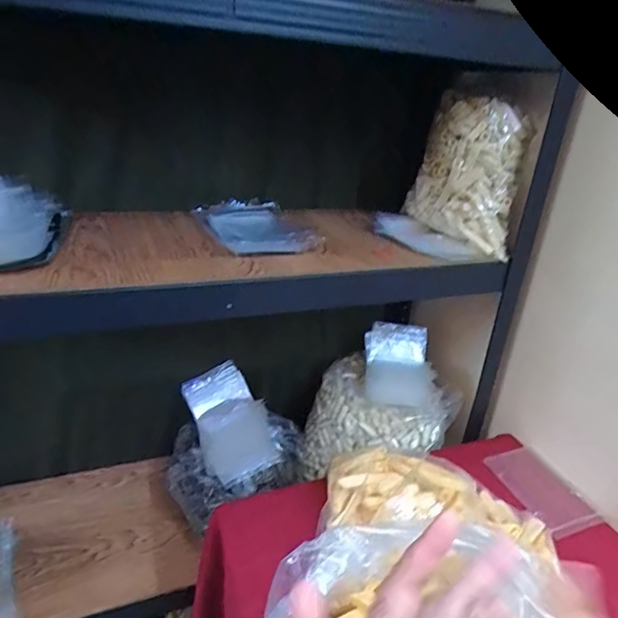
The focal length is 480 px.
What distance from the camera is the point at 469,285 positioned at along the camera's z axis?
0.721m

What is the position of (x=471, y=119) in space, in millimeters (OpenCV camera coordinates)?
(230, -267, 675)

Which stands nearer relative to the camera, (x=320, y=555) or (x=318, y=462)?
(x=320, y=555)

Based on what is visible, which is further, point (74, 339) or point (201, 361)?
point (201, 361)

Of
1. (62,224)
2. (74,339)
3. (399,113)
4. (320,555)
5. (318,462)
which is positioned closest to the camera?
(320,555)

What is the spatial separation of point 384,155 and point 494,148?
401 mm

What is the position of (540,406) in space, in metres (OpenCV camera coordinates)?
(0.385, 0.161, 0.793)

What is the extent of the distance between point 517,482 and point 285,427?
1.324ft

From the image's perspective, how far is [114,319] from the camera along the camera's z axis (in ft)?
1.721

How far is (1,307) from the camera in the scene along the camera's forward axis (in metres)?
0.480

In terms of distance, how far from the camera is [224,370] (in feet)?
2.861

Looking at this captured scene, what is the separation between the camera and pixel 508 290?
747mm

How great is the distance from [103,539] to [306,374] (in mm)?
486

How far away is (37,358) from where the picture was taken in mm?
813

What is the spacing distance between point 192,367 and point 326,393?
0.885 ft

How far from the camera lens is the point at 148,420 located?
39.45 inches

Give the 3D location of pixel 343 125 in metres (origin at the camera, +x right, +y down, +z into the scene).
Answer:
(0.071, -0.377, 0.979)

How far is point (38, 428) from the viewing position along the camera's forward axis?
93.0 cm

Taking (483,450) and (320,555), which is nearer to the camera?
(320,555)

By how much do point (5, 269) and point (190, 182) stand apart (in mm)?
651

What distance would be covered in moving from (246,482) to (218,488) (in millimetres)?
44

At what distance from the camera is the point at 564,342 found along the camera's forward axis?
77.5cm

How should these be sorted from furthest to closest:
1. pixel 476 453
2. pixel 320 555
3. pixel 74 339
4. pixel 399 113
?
1. pixel 399 113
2. pixel 476 453
3. pixel 74 339
4. pixel 320 555
